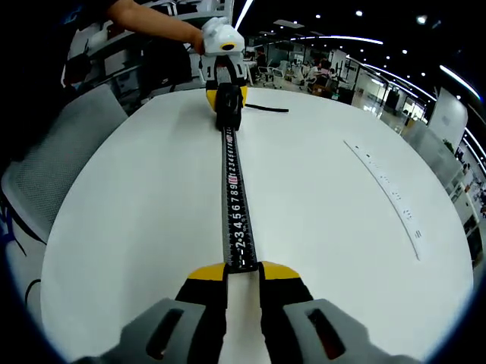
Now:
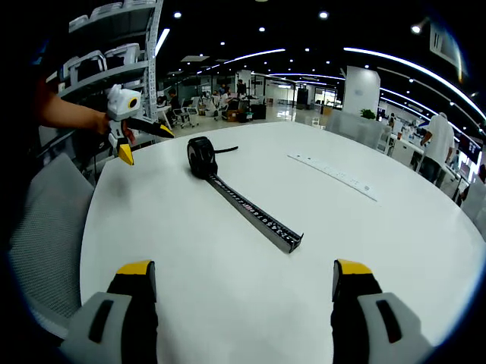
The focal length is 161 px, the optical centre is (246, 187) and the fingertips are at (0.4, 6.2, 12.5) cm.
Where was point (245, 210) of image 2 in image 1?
[226, 181]
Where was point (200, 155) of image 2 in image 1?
[224, 103]
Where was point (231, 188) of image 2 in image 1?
[238, 149]
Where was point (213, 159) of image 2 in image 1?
[237, 110]
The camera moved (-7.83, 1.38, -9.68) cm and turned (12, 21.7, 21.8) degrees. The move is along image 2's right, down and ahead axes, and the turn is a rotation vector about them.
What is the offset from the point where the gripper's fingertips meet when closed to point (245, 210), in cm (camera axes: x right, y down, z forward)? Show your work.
Same point in image 1: (226, 181)
Lens distortion: small
Without the rotation = (226, 181) rotated by (-12, -21.7, -21.8) degrees = (164, 238)
Disparity in x = 164 − 245 = -81 px
Pixels from centre = 164 − 246 = -82 px
Depth = (focal length × move right − pixels from centre × move ahead) ÷ disparity = (161 × (-7.83) − (-82) × (-9.68)) ÷ (-81) = (-1260.63 − 793.76) ÷ (-81) = -2054.39 ÷ (-81) = 25.4 cm
Right of the camera = (x − centre x) × depth ÷ focal length = (245 − 246) × 25.4 ÷ 161 = -0.2 cm
Down from the camera = (y − centre y) × depth ÷ focal length = (210 − 187) × 25.4 ÷ 161 = 3.6 cm
From the fingertips = (right, down, depth) − fingertips = (-0.2, 3.6, 25.4) − (0.4, 6.2, 12.5) = (-0.6, -2.6, 12.9) cm
Between the fingers? no
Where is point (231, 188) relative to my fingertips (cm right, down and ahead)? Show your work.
Same point in image 1: (238, 149)
Lens distortion: small
Without the rotation = (238, 149) rotated by (-12, -21.7, -21.8) degrees = (166, 199)
Disparity in x = 166 − 231 = -65 px
Pixels from centre = 166 − 246 = -80 px
Depth = (focal length × move right − pixels from centre × move ahead) ÷ disparity = (161 × (-7.83) − (-80) × (-9.68)) ÷ (-65) = (-1260.63 − 774.4) ÷ (-65) = -2035.03 ÷ (-65) = 31.3 cm
Right of the camera = (x − centre x) × depth ÷ focal length = (231 − 246) × 31.3 ÷ 161 = -2.9 cm
Down from the camera = (y − centre y) × depth ÷ focal length = (188 − 187) × 31.3 ÷ 161 = 0.2 cm
From the fingertips = (right, down, depth) − fingertips = (-2.9, 0.2, 31.3) − (0.4, 6.2, 12.5) = (-3.3, -6.0, 18.8) cm
Between the fingers? no
